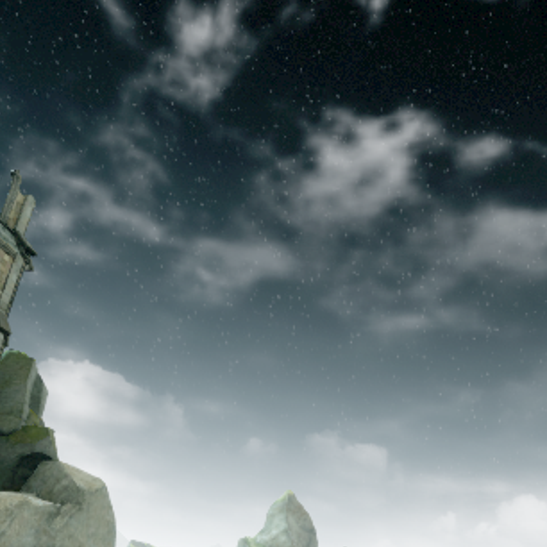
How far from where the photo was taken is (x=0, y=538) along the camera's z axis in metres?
20.8

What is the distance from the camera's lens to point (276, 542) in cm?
6760

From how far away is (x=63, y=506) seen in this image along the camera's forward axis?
980 inches

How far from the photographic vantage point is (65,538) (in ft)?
77.5

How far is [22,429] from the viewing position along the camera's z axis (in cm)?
2900

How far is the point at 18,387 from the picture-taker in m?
30.4

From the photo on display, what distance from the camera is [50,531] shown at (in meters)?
23.3
